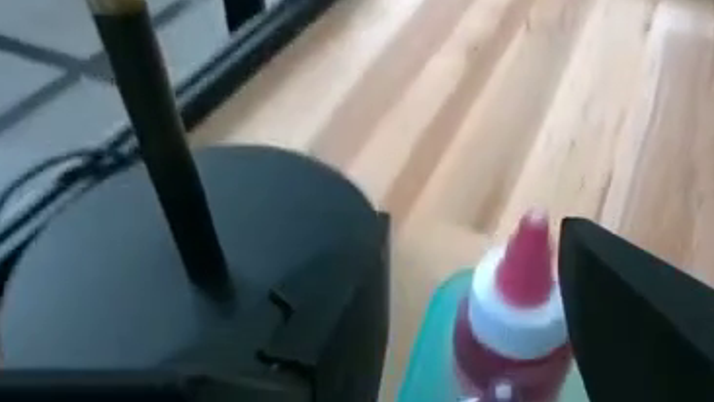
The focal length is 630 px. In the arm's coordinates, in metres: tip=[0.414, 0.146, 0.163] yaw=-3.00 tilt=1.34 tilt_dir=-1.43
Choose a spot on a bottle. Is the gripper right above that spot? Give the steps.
Bottle: at (510, 336)
Spot straight below the gripper: (475, 399)
Gap right in the picture ≈ 0.010 m
Gap up in the picture ≈ 0.024 m
Picture right, in the arm's axes = (cos(yaw), sin(yaw)) = (cos(-3.00), sin(-3.00)) = (-0.990, -0.141)
Picture up, in the arm's axes = (-sin(yaw), cos(yaw)) = (0.141, -0.990)
Move = gap right × picture right + gap up × picture up = 0.010 × (-0.990, -0.141) + 0.024 × (0.141, -0.990) = (-0.007, -0.025) m
New position = tip + move = (0.414, 0.146) + (-0.007, -0.025) = (0.407, 0.121) m
Distance to move = √((-0.007)² + (-0.025)²) = 0.026 m
Lined up (within 0.02 m)? 0.026 ≥ 0.02, so no
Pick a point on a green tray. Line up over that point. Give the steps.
Green tray: at (432, 389)
Spot straight below the gripper: (475, 399)
Gap right in the picture ≈ -0.009 m
Gap up in the picture ≈ 0.068 m
Picture right, in the arm's axes = (cos(yaw), sin(yaw)) = (cos(-3.00), sin(-3.00)) = (-0.990, -0.141)
Picture up, in the arm's axes = (-sin(yaw), cos(yaw)) = (0.141, -0.990)
Move = gap right × picture right + gap up × picture up = -0.009 × (-0.990, -0.141) + 0.068 × (0.141, -0.990) = (0.018, -0.066) m
New position = tip + move = (0.414, 0.146) + (0.018, -0.066) = (0.432, 0.080) m
Distance to move = √(0.018² + (-0.066)²) = 0.068 m
Lined up before the move (within 0.02 m)? 0.068 ≥ 0.02, so no
